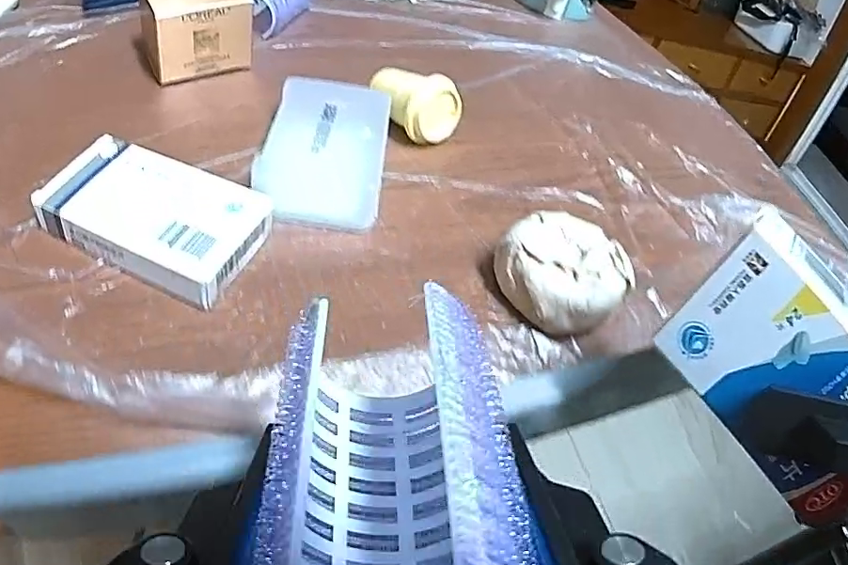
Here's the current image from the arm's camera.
Query: I need the image direction: is the translucent case @ <325, 154> up or down from the crumpled beige wad in this shot?
Result: Up.
Query: With the tan box @ <198, 27> as the goal, is the required motion of the yellow cap @ <419, 107> to the left or to the right in the image?
Result: Left.
Query: In the image, should the yellow cap @ <419, 107> move up or down to reach the squashed purple hair roller?
Result: Down.
Query: For the yellow cap @ <419, 107> to end up at the crumpled beige wad, does it shift right or left?
Result: Right.
Query: The tan box @ <198, 27> stays where it is. Does the squashed purple hair roller need to be moved left or right to reach it?
Result: Left.
Query: Horizontally in the photo, is the path from the crumpled beige wad to the translucent case @ <325, 154> to the right or to the left?
Result: Left.
Query: From where the camera sits, is the squashed purple hair roller closer or farther than the tan box @ <198, 27>?
Result: Closer.
Query: Is the crumpled beige wad less than 2 centimeters wide from edge to edge? Write 1 for yes and 0 for no.
Result: 0
